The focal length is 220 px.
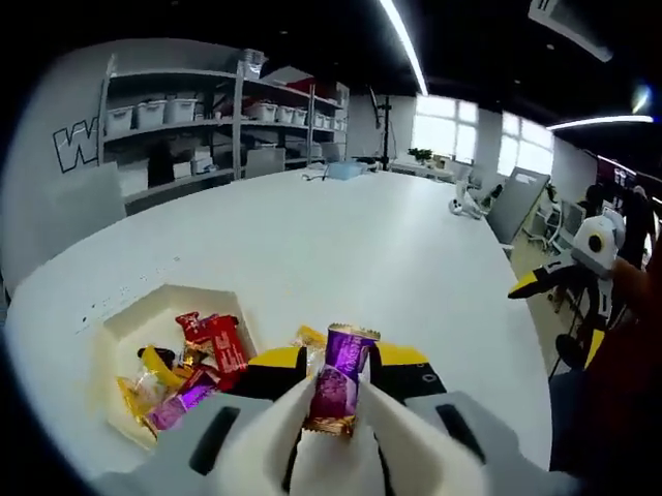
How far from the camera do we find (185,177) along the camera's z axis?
5.751 ft

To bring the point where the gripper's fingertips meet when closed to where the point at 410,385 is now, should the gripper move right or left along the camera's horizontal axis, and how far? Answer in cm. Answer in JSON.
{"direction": "right", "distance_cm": 2.9}

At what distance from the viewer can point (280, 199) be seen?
2.306ft

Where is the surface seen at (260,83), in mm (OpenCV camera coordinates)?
(-877, -1921, 1879)

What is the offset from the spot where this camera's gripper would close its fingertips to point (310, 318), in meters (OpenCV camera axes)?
(-0.026, 0.029, 0.117)

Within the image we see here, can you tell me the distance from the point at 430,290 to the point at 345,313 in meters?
0.134

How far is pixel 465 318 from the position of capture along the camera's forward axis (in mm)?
238

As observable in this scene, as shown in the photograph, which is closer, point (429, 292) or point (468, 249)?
point (429, 292)

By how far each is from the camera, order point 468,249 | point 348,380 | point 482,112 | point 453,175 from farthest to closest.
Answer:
point 482,112
point 453,175
point 468,249
point 348,380

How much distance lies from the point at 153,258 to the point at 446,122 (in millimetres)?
5682

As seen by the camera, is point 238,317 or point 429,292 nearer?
point 238,317

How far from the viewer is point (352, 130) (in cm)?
485.8

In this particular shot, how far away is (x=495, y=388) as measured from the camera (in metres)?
0.142

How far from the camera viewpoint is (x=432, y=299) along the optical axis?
0.277 meters

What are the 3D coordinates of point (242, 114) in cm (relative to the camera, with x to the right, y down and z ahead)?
(-119.7, -173.1, 223.1)

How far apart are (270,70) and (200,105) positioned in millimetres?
1434

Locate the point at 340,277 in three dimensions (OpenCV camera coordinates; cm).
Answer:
(0.7, 4.1, 31.9)

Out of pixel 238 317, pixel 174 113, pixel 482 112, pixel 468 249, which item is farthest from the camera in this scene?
pixel 482 112

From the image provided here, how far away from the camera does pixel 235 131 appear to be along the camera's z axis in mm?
1894

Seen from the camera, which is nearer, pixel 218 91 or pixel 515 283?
pixel 515 283

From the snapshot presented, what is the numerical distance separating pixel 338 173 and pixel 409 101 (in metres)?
4.820

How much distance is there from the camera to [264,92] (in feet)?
7.368

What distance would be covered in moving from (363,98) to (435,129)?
191.9cm

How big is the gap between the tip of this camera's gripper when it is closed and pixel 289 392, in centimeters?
6.1

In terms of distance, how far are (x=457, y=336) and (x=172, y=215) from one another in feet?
2.542

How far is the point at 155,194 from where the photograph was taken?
176.6cm

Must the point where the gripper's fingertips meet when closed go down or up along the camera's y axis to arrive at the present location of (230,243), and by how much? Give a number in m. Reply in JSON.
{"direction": "up", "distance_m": 0.062}
